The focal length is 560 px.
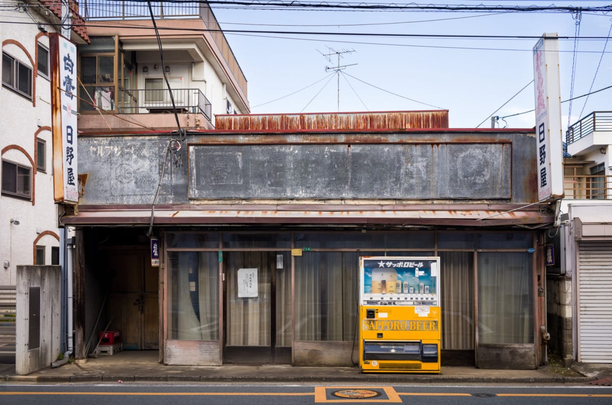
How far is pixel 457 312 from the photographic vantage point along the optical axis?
13070mm

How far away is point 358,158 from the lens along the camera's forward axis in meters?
13.4

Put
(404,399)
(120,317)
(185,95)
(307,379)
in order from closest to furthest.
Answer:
1. (404,399)
2. (307,379)
3. (120,317)
4. (185,95)

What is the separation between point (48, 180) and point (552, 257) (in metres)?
20.7

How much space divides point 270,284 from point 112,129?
42.6 feet

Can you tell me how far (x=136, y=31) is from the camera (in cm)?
2436

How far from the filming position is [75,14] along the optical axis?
2339 cm

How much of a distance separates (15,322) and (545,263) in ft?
42.9

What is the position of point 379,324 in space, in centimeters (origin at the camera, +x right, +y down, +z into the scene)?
(159, 262, 1202)

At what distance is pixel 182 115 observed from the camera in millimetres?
23750

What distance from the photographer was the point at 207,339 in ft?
43.2

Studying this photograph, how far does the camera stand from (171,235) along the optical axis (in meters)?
13.4

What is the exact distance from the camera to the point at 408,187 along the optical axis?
1330cm

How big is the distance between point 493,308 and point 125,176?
9.33 m

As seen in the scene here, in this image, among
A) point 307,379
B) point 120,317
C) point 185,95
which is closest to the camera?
point 307,379

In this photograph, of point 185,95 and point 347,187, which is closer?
point 347,187

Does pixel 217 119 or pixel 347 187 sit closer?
pixel 347 187

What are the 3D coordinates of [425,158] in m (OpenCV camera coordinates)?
(2.84, -1.05, 13.30)

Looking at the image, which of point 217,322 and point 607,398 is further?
point 217,322

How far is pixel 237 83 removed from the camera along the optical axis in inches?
1276

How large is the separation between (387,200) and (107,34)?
16.9 meters

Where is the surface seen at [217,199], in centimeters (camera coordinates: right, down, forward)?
(-215, -8, 1352)

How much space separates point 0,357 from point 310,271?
778 centimetres
